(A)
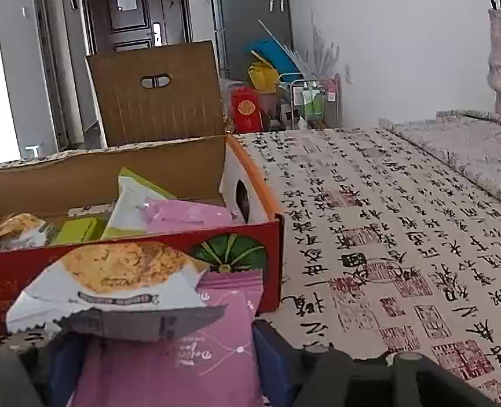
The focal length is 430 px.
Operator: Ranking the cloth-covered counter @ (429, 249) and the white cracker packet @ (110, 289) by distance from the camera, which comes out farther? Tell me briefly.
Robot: The cloth-covered counter is more distant.
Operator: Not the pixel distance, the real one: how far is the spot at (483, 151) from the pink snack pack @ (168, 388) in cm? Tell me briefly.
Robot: About 65.8 cm apart.
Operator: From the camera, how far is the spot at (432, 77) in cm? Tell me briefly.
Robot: Its depth is about 121.4 cm.
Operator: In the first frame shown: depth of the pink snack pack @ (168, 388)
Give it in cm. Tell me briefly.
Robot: Close to 11.2 cm.
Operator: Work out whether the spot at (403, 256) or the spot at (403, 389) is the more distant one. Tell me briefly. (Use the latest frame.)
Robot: The spot at (403, 256) is deeper.
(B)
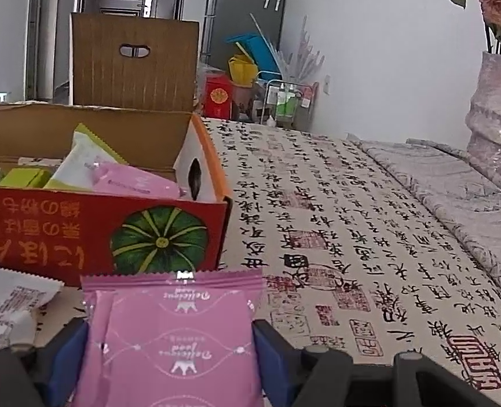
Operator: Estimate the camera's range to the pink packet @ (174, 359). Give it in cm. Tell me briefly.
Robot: The camera is 12.2 cm from the pink packet @ (174, 359).
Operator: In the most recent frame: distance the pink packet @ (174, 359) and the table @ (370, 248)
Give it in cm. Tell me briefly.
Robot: About 31.2 cm apart.
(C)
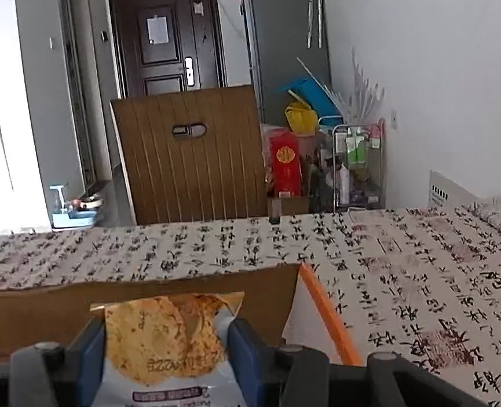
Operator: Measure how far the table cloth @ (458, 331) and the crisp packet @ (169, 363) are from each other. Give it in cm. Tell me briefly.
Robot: Close to 30.3 cm.
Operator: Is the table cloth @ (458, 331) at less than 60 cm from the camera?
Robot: yes
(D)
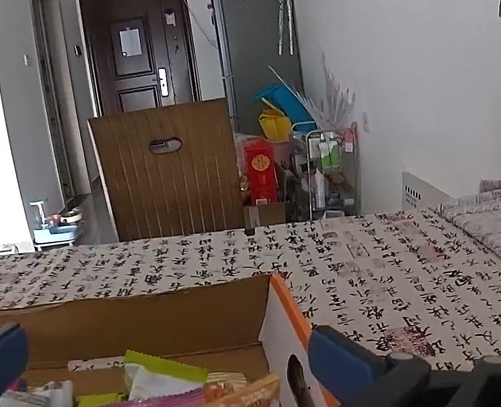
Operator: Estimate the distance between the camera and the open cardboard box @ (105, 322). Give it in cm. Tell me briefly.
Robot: 34.4 cm.
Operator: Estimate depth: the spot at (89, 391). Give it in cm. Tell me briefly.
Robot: Around 32.0 cm.
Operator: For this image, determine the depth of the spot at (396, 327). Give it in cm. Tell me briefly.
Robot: Approximately 38.6 cm.
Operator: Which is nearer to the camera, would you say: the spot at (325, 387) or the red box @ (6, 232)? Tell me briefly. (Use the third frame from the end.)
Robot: It's the spot at (325, 387).
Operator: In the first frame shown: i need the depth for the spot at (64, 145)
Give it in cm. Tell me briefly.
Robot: I'd estimate 371.1 cm.
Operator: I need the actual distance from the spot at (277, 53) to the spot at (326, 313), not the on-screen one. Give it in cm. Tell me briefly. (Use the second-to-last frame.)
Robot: My estimate is 289.2 cm.
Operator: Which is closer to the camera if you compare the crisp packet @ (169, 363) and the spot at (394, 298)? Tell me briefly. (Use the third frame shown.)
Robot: The crisp packet @ (169, 363) is nearer the lens.
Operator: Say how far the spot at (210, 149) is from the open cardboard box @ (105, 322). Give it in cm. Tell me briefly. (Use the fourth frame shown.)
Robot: Straight line: 91.3 cm.
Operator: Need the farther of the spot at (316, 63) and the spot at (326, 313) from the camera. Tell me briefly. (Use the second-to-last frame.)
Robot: The spot at (316, 63) sits farther back.
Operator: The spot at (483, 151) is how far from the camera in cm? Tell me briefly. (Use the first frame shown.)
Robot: Its depth is about 61.6 cm.
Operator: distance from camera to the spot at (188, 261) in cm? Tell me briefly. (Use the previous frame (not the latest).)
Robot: The camera is 50.5 cm from the spot at (188, 261).
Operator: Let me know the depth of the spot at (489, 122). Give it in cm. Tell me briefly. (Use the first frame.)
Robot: Roughly 70.7 cm.
